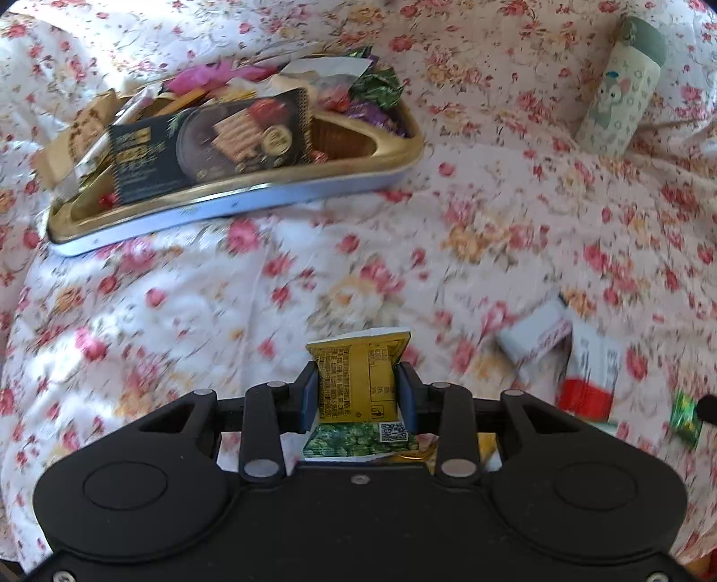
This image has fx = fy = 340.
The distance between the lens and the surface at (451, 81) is 0.31 meters.
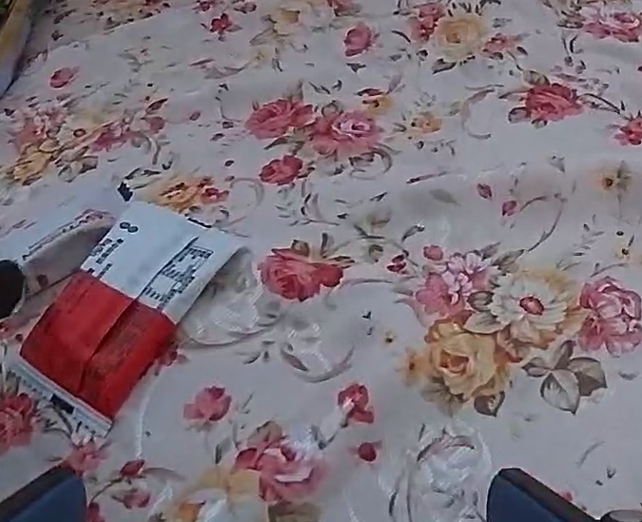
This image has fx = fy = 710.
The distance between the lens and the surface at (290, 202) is 0.25 meters.
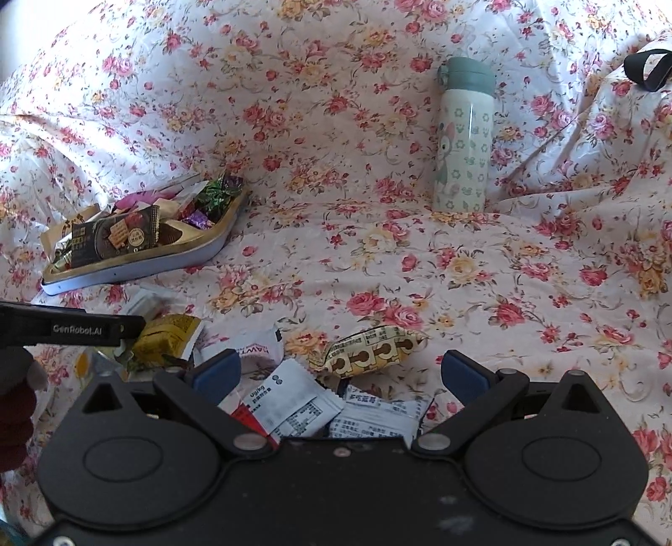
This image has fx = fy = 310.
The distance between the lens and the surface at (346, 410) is 0.14 meters.
